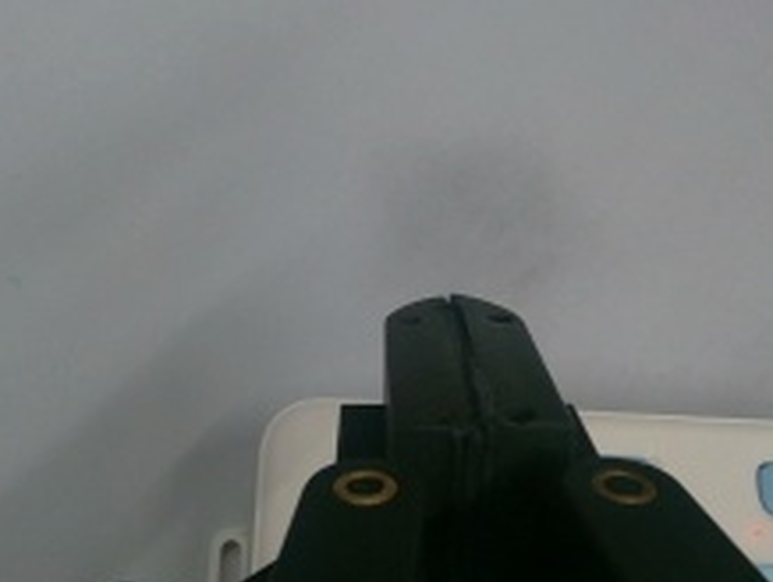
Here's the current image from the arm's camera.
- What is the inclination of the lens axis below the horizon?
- About 66 deg.
